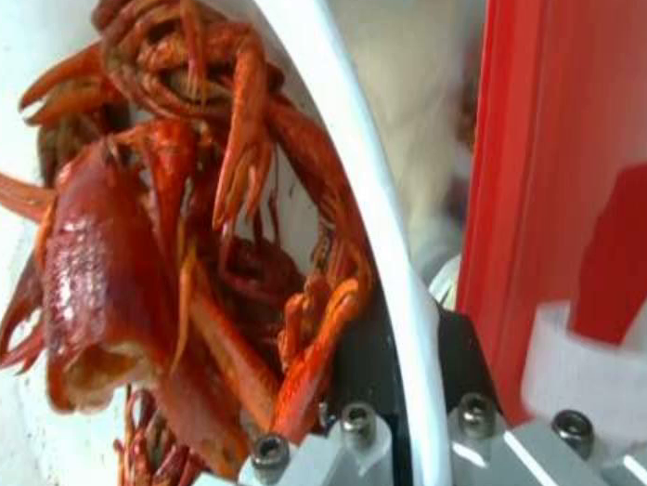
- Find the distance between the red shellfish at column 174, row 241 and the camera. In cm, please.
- Estimated at 13.9cm.
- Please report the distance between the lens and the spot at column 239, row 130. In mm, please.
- The spot at column 239, row 130 sits about 139mm away.
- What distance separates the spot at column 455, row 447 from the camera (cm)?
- About 8.7cm.
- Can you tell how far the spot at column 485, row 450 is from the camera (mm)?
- The spot at column 485, row 450 sits about 85mm away.
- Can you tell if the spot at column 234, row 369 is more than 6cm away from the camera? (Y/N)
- Y.
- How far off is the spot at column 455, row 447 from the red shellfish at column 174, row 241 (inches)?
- It comes to 3.7in.
